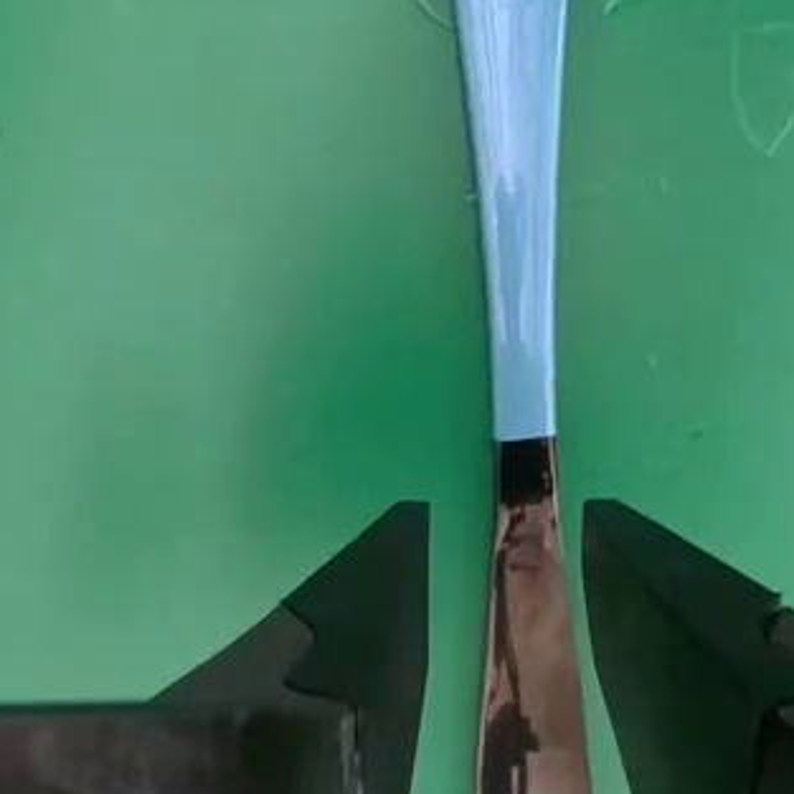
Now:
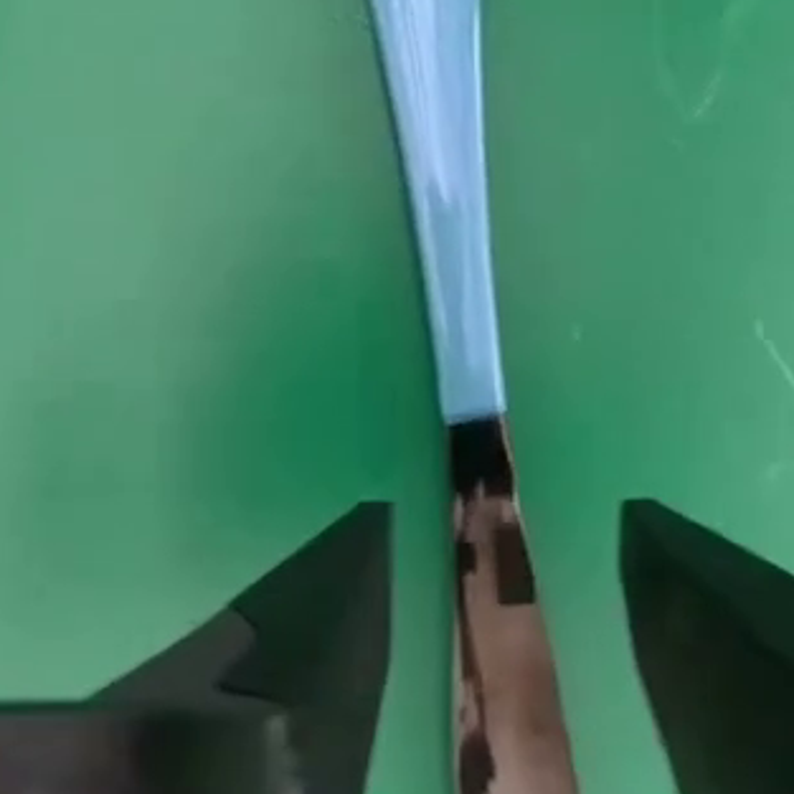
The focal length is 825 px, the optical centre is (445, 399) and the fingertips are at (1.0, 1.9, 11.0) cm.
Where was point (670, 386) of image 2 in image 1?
[740, 408]
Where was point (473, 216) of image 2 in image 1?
[537, 222]
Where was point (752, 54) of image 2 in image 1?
out of view
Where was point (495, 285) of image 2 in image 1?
[557, 303]
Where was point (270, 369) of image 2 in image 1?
[328, 378]
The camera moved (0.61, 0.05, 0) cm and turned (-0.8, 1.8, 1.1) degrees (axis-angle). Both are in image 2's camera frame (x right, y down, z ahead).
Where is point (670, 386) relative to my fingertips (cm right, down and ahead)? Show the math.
In image 1: (740, 408)
Lens distortion: small
Without the rotation = (740, 408) rotated by (0.8, -1.8, -1.1) degrees = (711, 391)
Shift in x = 711 - 670 = 41 px
Pixels from centre = 711 - 445 = 266 px
Depth = (focal length × move right - pixels from centre × move ahead) / shift = (825 × 0.61 - 266 × 0) / 41 = (503.25 - 0) / 41 = 503.25 / 41 = 12.3 cm
Right of the camera = (x - centre x) × depth / focal length = (670 - 445) × 12.3 / 825 = 3.4 cm
Down from the camera = (y - centre y) × depth / focal length = (386 - 399) × 12.3 / 825 = -0.2 cm
Offset = (right, down, depth) - fingertips = (3.4, -0.2, 12.3) - (1.0, 1.9, 11.0) = (2.4, -2.1, 1.3) cm
Between the fingers? no
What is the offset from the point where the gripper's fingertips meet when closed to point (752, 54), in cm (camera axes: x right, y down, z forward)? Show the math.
In image 1: out of view, so can't triangulate
Estimated depth ≈ 11.6 cm
Right of the camera = (x - centre x) × depth / focal length = (752 - 445) × 11.6 / 825 = 4.3 cm
Down from the camera = (y - centre y) × depth / focal length = (54 - 399) × 11.6 / 825 = -4.9 cm
Offset = (right, down, depth) - fingertips = (4.3, -4.9, 11.6) - (1.0, 1.9, 11.0) = (3.3, -6.8, 0.6) cm
Between the fingers? no
